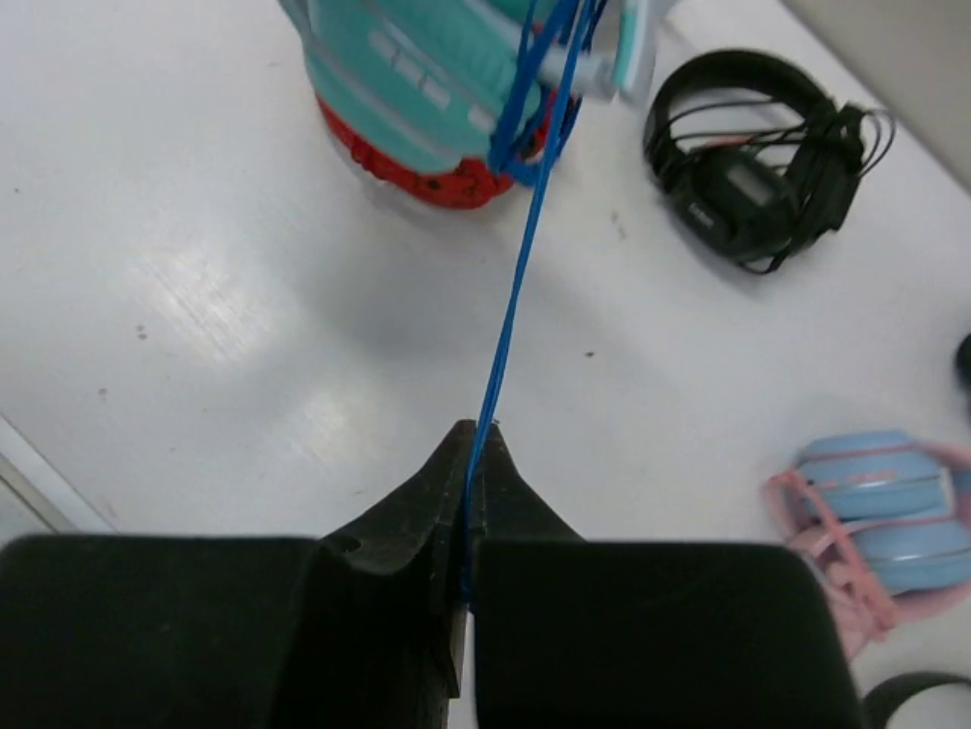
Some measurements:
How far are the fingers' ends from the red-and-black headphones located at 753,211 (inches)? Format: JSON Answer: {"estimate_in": 13.5}
